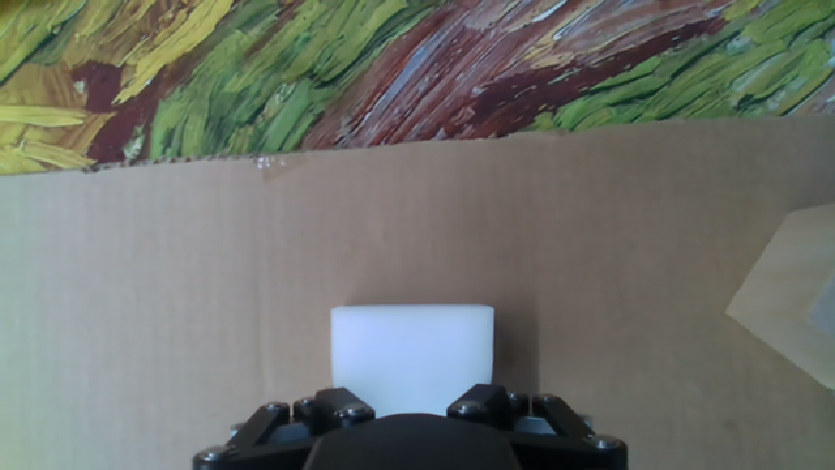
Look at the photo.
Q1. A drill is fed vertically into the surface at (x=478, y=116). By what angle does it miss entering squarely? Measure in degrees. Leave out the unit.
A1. 3

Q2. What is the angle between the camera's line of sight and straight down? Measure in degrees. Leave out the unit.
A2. 6

